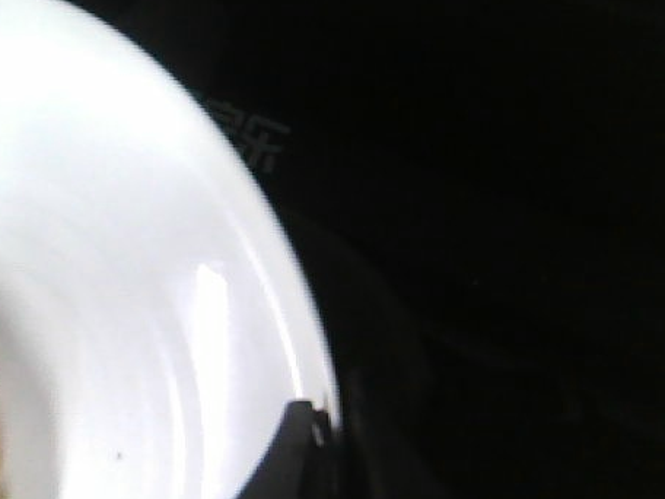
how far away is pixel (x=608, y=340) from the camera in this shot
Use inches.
7.0 inches
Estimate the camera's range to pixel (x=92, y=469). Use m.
0.132 meters
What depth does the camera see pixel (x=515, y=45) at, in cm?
19.5 centimeters
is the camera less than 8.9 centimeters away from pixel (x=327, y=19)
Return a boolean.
false
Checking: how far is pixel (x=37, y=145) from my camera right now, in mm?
134 millimeters
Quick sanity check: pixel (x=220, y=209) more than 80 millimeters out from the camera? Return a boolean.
true
